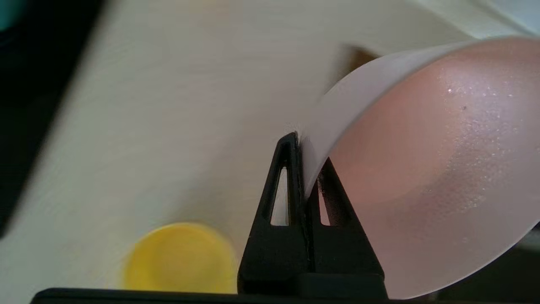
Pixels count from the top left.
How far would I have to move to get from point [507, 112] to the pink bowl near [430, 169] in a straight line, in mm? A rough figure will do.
about 46 mm
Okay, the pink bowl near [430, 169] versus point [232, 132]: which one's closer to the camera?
the pink bowl near [430, 169]
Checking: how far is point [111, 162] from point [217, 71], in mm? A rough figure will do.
about 167 mm
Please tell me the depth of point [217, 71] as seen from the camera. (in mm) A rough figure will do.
about 353 mm
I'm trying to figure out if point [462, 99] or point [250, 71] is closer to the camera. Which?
point [462, 99]
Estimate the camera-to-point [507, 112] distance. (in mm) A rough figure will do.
about 138 mm
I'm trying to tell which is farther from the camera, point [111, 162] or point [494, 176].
point [111, 162]
